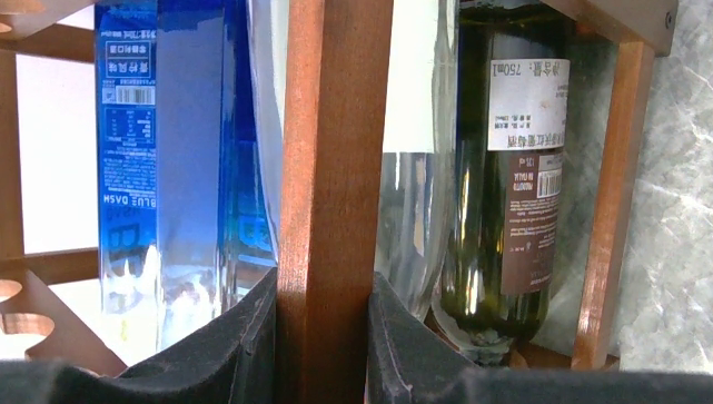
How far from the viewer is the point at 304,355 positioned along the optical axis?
0.354 feet

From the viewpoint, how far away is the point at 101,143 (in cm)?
31.4

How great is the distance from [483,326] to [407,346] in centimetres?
21.4

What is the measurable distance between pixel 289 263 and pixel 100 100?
265mm

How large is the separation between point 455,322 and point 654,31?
186 millimetres

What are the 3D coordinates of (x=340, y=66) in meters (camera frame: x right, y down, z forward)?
(-0.004, -0.030, 0.107)

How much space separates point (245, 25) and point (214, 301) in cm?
13.5

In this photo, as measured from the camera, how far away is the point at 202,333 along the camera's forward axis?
9.1 cm

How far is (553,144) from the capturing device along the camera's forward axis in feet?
0.877

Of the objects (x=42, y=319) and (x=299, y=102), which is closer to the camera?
(x=299, y=102)

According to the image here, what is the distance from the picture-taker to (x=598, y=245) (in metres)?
0.266

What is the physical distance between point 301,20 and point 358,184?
0.125 ft

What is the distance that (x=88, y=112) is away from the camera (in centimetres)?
53.9

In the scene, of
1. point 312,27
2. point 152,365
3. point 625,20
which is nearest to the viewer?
point 152,365

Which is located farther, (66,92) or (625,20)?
(66,92)

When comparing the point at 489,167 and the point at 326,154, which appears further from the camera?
the point at 489,167

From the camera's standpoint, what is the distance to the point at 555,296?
0.315 meters

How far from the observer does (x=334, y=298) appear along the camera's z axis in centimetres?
11.2

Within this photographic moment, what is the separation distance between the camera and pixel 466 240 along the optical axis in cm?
27.4

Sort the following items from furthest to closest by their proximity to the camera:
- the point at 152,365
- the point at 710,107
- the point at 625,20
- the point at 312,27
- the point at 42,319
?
the point at 42,319, the point at 710,107, the point at 625,20, the point at 312,27, the point at 152,365

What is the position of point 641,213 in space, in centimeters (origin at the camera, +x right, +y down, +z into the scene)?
(16.4, 0.7, 28.1)

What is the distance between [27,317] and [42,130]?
26.4 cm

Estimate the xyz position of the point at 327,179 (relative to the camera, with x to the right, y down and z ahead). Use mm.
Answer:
(-7, -5, 108)
